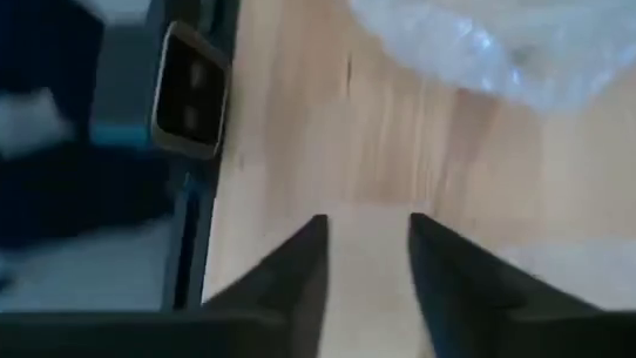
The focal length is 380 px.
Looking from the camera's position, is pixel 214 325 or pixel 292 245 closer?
pixel 214 325

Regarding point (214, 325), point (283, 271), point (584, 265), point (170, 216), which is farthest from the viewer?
point (170, 216)

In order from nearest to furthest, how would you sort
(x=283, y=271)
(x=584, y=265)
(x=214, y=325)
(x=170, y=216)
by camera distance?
1. (x=214, y=325)
2. (x=283, y=271)
3. (x=584, y=265)
4. (x=170, y=216)

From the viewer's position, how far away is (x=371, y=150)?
0.527ft

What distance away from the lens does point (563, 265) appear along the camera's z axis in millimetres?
142

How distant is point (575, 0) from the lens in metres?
0.151

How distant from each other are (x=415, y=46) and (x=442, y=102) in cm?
2.7

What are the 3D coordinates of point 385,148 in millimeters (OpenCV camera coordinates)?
(29, -13, 160)

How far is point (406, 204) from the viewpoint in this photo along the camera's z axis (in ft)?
0.513

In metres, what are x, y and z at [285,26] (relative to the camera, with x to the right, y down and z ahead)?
(-0.014, -0.069, 0.172)

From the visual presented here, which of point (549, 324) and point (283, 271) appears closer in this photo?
point (549, 324)

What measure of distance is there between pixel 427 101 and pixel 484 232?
5.8 centimetres

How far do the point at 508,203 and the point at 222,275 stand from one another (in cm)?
13.5

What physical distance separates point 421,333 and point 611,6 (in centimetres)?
15.5

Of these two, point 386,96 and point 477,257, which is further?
point 386,96

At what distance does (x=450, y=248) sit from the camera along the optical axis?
0.264ft

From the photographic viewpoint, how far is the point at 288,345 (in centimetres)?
5.3

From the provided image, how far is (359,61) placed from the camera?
16.5cm

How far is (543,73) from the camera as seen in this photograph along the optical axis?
0.150 m

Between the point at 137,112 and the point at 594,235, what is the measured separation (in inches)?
6.73

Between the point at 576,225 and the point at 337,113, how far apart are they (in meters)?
0.106

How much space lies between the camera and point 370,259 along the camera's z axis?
6.18 inches

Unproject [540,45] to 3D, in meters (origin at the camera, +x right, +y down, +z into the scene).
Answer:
(0.093, -0.056, 0.152)
